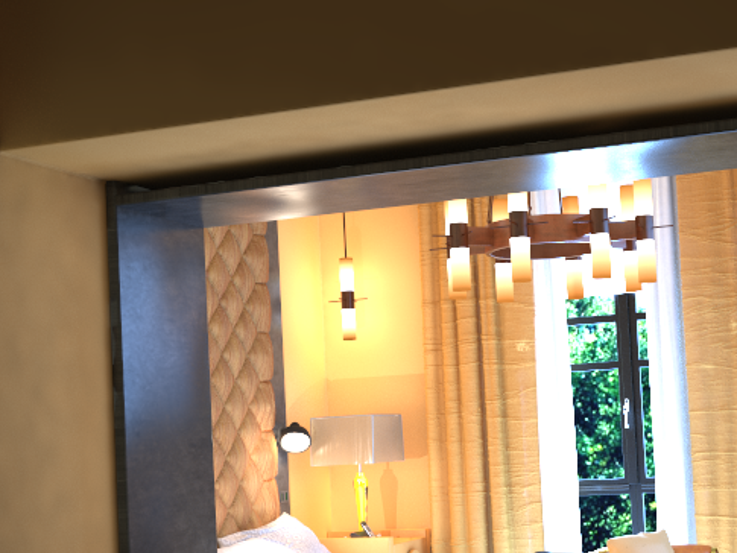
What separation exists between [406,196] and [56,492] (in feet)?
5.03

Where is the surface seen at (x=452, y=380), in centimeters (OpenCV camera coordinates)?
(52, 65, 844)

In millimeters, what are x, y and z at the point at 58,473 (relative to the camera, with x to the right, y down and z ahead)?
(-977, 625, 4324)

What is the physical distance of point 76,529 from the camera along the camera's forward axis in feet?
14.4

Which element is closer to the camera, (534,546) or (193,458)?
(193,458)

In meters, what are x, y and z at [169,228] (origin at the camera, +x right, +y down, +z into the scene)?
(-0.72, -0.17, 5.01)

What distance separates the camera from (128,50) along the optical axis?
4.08 m

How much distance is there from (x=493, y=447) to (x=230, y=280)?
193 centimetres

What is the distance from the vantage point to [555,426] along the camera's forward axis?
8251mm

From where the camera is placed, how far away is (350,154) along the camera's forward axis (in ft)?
14.6

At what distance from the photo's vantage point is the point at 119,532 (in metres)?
4.59

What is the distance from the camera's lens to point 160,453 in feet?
15.7

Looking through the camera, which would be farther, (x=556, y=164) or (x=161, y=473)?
(x=161, y=473)

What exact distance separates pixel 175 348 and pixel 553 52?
203 centimetres

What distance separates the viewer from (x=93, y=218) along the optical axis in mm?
4648

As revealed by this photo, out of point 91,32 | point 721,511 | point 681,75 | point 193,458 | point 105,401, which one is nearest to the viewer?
point 681,75

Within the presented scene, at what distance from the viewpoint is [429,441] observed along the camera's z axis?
847 cm

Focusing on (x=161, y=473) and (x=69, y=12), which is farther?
(x=161, y=473)

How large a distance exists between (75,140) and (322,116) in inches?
30.3

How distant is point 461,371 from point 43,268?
440 centimetres

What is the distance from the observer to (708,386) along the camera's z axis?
7.86 meters

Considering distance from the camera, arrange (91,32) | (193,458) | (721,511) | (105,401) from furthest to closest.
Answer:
(721,511) > (193,458) > (105,401) > (91,32)

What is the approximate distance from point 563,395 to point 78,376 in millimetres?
4373
